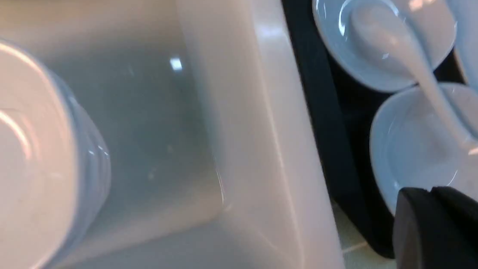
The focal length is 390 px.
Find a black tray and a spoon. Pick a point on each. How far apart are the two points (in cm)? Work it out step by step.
Black tray: pixel (343, 102), depth ≈ 33.0 cm
Spoon: pixel (385, 33), depth ≈ 34.5 cm
Difference across the image ≈ 7.3 cm
Depth difference = 34.5 - 33.0 = 1.5 cm
Total distance = √(difference across the image² + depth difference²) = √(7.3² + 1.5²) = 7.5 cm
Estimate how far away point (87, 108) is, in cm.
28.3
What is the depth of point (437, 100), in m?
0.342
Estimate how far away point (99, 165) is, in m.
0.219
